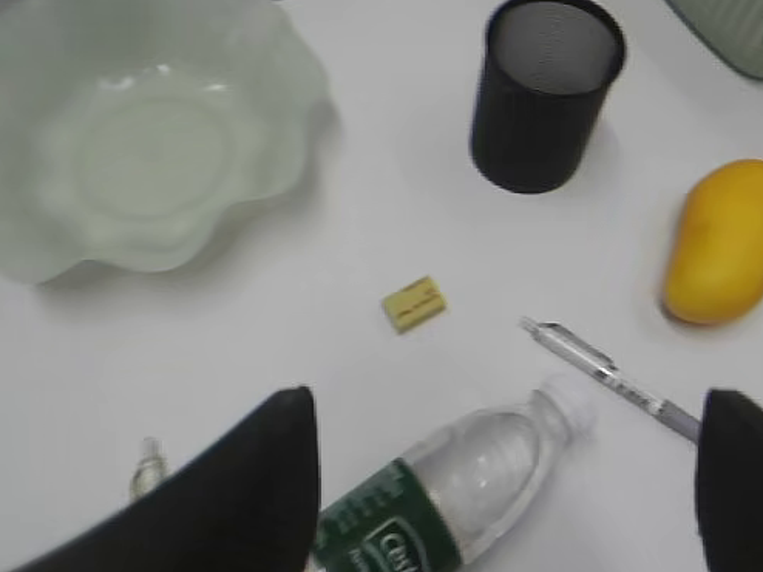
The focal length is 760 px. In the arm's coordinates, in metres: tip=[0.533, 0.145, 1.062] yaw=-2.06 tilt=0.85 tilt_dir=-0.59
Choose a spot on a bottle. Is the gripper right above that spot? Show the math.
Bottle: at (445, 515)
Where the gripper would land: (435, 567)
Offset right in the image ≈ 0.003 m
Offset up in the image ≈ 0.021 m
Image right, in the arm's axes = (cos(yaw), sin(yaw)) = (cos(-2.06), sin(-2.06)) = (-0.470, -0.883)
Image up, in the arm's axes = (-sin(yaw), cos(yaw)) = (0.883, -0.470)
Move = offset right * image right + offset up * image up = 0.003 * (-0.470, -0.883) + 0.021 * (0.883, -0.470) = (0.017, -0.013) m
Target = tip + move = (0.533, 0.145) + (0.017, -0.013) = (0.550, 0.132) m
Length of the move = sqrt(0.017^2 + (-0.013)^2) = 0.021 m
Lined up (within 0.02 m)? 0.021 >= 0.02, so no
